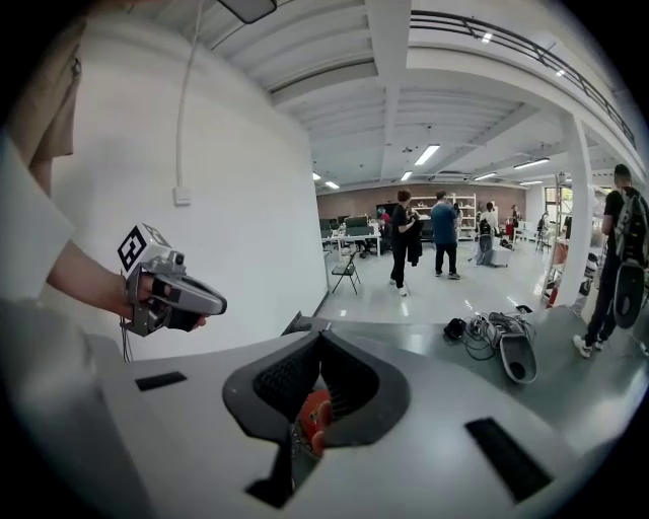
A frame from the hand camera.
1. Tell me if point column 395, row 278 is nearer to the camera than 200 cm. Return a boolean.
False
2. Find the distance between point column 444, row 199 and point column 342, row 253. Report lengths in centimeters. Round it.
Approximately 310 cm
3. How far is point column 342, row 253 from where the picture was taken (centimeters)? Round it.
Approximately 474 cm
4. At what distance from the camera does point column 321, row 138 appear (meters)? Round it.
Approximately 2.48 m
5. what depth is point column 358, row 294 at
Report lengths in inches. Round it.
Approximately 106 in
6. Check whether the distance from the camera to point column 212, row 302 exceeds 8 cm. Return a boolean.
True
